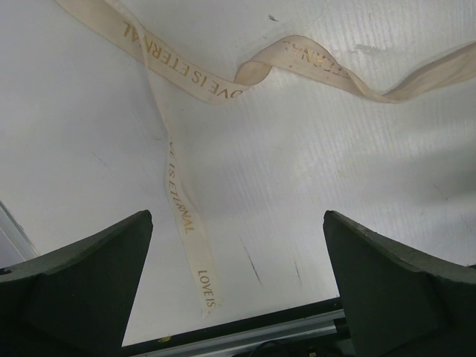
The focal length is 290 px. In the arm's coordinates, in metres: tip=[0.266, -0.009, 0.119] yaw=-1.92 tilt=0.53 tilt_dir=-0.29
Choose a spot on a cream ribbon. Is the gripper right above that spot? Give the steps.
Cream ribbon: pixel (296, 53)
Going straight down, the gripper lands at: (241, 158)
Error right in the picture ≈ 0.041 m
Error up in the picture ≈ 0.083 m
Picture right, in the arm's axes = (cos(yaw), sin(yaw)) = (cos(-1.92), sin(-1.92)) = (-0.342, -0.940)
Picture up, in the arm's axes = (-sin(yaw), cos(yaw)) = (0.940, -0.342)
Move = error right × picture right + error up × picture up = 0.041 × (-0.342, -0.940) + 0.083 × (0.940, -0.342) = (0.064, -0.067) m
Target = tip + move = (0.266, -0.009) + (0.064, -0.067) = (0.330, -0.076) m
Length of the move = √(0.064² + (-0.067)²) = 0.093 m
Lined up (within 0.02 m)? 0.093 ≥ 0.02, so no
